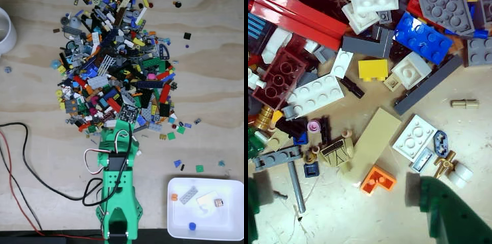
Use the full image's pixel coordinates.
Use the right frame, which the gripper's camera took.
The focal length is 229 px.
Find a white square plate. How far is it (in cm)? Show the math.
Position in the image: (415, 136)
Opposite edges: (402, 154), (426, 121)
Size in pixels = sqrt((426 - 402)^2 + (154 - 121)^2) = 41 px
Actual size ≈ 4.0 cm
Distance = focal length * actual size / size in pixels = 229 * 4.0 / 41 = 22.3 cm
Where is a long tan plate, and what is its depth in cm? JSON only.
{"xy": [373, 142], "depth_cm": 22.9}
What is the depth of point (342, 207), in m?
0.246
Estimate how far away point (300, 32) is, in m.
0.186
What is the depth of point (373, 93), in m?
0.228
